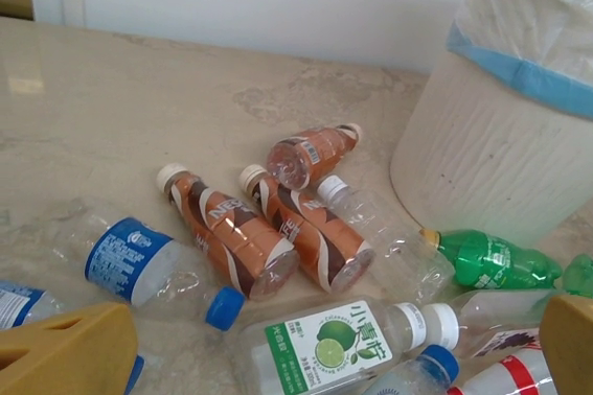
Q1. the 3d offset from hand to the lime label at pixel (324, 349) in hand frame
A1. That's 0.6 cm to the left, 18.6 cm down and 14.7 cm forward.

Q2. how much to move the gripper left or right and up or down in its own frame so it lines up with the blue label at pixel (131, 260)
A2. Aligning the claw with the blue label at pixel (131, 260) in the gripper's own frame takes 14.7 cm to the left and 11.8 cm down.

